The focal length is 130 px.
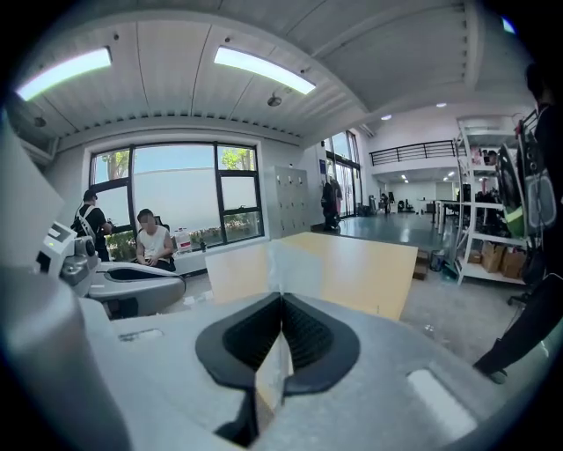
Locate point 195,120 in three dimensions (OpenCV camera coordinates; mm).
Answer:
(-1480, -1772, 1650)

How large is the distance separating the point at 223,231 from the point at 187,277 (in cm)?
108.7

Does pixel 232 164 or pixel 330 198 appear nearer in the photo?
pixel 232 164

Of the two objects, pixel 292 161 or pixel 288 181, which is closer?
pixel 288 181

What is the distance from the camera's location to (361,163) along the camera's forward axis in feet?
14.304

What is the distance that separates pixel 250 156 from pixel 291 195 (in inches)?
50.39

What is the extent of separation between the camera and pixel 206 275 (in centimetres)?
205.6

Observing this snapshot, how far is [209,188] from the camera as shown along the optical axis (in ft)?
7.476

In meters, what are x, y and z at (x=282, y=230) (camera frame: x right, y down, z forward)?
(-0.014, 0.094, 2.510)

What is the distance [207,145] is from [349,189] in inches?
181.60

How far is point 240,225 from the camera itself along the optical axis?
2.715m

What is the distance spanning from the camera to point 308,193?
2.803 m

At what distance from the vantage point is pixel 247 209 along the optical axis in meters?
2.752

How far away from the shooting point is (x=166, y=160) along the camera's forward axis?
5.787 ft

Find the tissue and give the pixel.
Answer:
(274, 381)

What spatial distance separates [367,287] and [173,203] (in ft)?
9.038

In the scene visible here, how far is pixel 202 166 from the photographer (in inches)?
84.83

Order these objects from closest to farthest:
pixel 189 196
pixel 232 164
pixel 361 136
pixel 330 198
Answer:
pixel 189 196 < pixel 232 164 < pixel 330 198 < pixel 361 136
